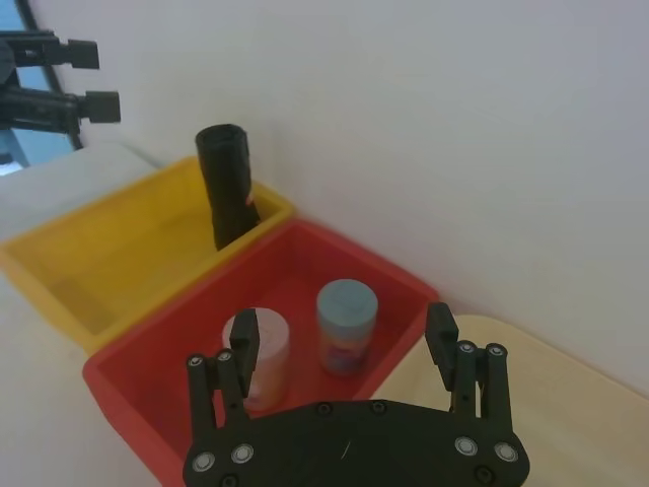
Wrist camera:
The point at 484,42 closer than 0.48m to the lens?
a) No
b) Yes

b

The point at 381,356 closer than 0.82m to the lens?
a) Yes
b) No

a

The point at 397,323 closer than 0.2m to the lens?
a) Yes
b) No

b

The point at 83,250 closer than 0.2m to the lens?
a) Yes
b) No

b

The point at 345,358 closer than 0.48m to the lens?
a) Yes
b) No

a

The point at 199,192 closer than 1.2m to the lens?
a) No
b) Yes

b

